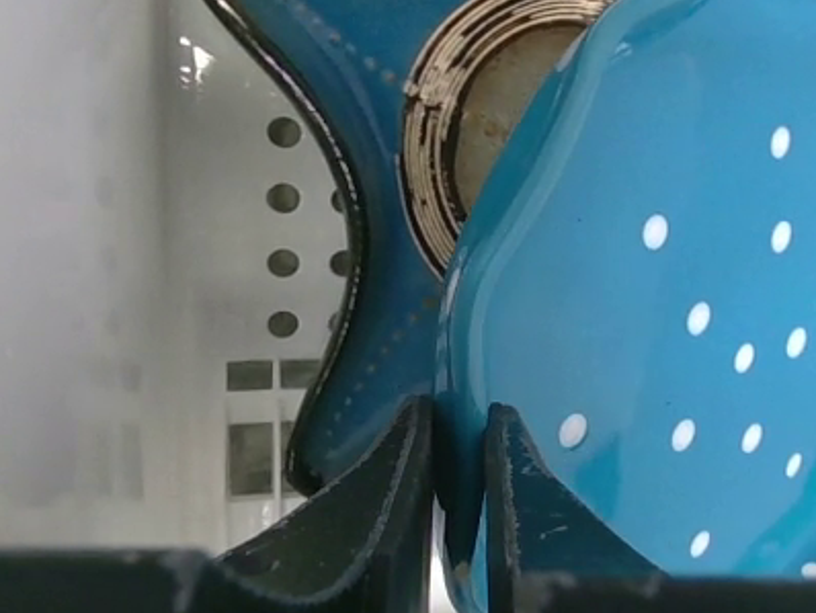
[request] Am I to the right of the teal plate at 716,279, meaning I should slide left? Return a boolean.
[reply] False
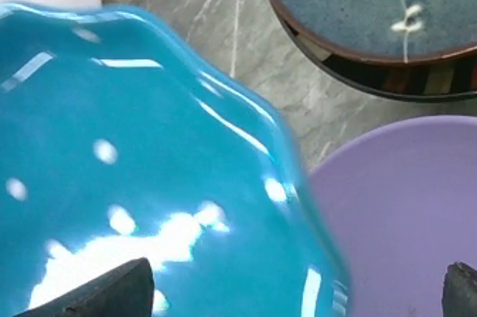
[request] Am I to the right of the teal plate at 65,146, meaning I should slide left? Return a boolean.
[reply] True
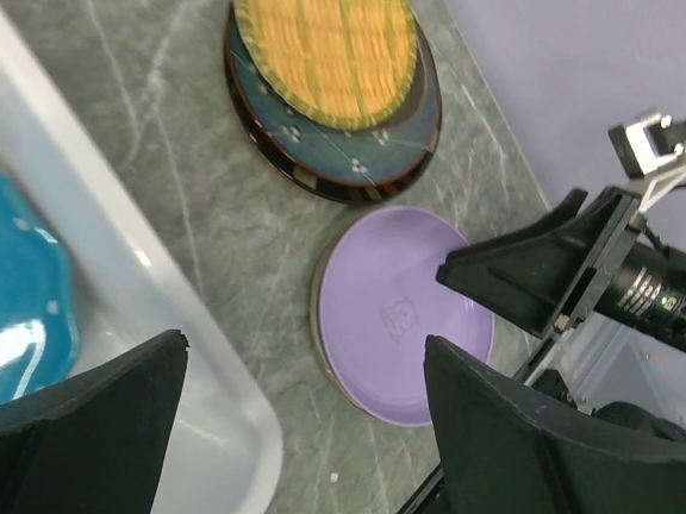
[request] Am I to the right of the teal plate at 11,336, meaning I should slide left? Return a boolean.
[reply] True
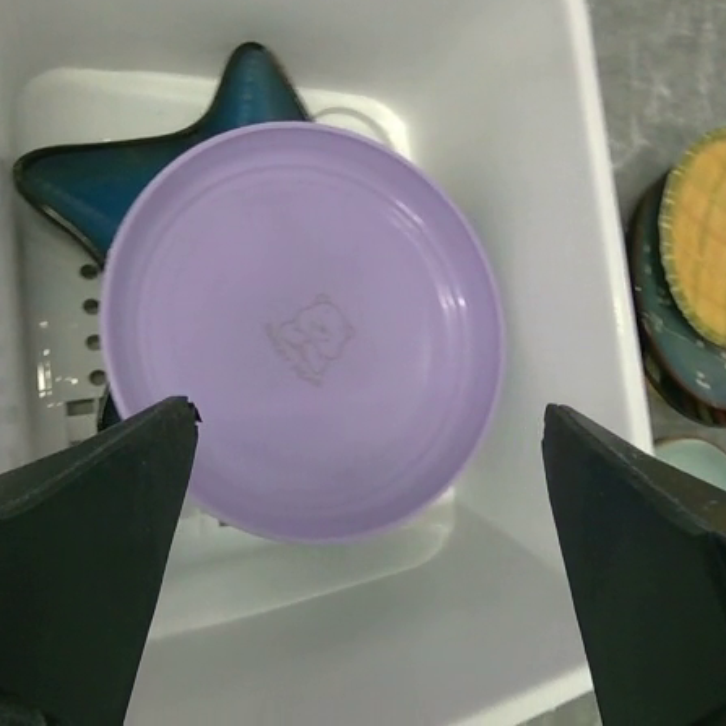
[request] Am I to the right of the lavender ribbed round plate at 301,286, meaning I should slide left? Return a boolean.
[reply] True
